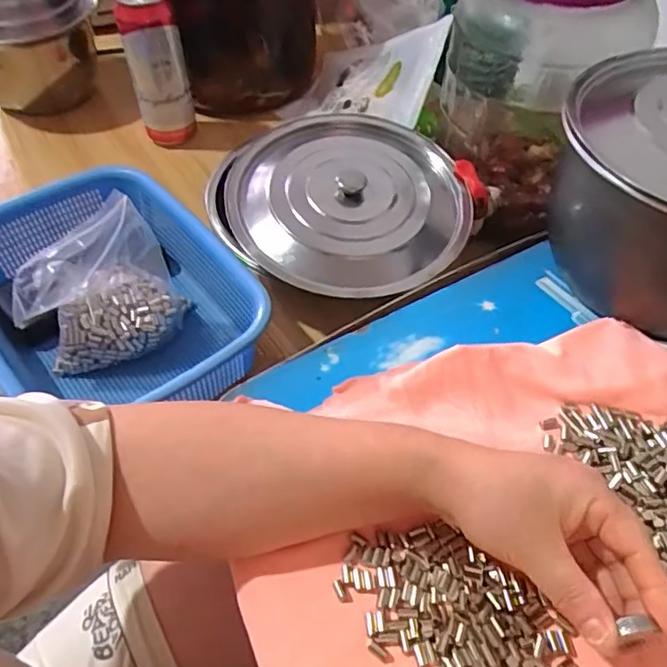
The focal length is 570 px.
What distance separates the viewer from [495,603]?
12.04 inches

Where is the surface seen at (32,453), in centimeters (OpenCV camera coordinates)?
(-14.6, 5.9, 27.6)

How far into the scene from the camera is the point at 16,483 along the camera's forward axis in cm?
26.1

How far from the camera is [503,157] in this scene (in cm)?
66.2

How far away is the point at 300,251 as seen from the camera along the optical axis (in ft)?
1.626

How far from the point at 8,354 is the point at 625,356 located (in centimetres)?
50.2

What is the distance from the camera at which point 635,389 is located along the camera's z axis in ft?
1.285

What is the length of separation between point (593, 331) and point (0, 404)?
0.387 meters

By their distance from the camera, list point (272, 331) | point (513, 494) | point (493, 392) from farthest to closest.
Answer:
1. point (272, 331)
2. point (493, 392)
3. point (513, 494)

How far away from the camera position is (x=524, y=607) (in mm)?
305

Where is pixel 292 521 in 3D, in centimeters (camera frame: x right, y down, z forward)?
(-2.2, 10.1, 30.4)

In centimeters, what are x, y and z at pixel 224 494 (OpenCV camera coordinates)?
(-5.8, 8.6, 30.0)

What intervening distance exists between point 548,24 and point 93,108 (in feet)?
2.097

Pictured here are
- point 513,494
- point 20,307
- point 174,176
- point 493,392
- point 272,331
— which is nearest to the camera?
point 513,494

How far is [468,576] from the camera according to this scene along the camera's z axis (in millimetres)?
313

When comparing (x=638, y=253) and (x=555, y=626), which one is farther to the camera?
(x=638, y=253)

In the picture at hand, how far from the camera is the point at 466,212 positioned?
540 millimetres

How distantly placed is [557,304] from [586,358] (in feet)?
0.249

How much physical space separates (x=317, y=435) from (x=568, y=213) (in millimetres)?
281

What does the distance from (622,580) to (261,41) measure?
0.684 metres

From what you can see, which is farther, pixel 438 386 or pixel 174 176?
pixel 174 176

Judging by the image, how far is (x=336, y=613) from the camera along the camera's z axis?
309 mm

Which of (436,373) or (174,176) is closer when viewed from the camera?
(436,373)
